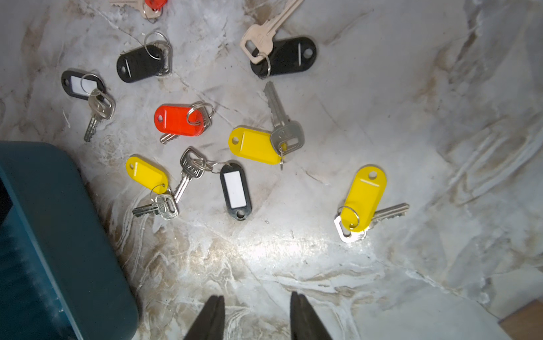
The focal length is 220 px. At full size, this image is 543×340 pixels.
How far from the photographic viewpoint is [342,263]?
187 millimetres

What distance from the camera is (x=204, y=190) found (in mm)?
200

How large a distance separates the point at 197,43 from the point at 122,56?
2.79 inches

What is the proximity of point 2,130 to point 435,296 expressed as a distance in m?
0.456

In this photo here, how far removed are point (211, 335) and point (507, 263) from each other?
0.681 ft

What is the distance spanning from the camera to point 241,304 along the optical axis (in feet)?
0.695

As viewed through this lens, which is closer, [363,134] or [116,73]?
[363,134]

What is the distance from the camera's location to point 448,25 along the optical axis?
0.150m

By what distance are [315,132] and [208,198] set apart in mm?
107

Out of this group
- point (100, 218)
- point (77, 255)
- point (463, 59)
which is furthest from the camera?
point (100, 218)

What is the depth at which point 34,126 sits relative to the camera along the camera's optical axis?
22.5 cm

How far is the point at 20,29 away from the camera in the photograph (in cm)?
20.9

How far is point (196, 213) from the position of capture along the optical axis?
0.205 m

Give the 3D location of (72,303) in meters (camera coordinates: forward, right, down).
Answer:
(0.169, -0.164, 0.102)

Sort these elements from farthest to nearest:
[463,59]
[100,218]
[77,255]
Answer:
[100,218] > [77,255] > [463,59]

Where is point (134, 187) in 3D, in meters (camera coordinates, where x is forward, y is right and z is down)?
(0.214, -0.138, 0.017)

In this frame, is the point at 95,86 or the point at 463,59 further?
the point at 95,86

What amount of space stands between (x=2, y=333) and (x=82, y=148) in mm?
216

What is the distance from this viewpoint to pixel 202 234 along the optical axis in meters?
0.207

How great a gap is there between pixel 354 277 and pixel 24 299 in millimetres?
376

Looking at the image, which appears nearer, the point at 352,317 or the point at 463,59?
the point at 463,59

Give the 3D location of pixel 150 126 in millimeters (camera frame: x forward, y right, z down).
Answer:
(200, -112, -37)

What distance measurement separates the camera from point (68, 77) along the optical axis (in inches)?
8.01
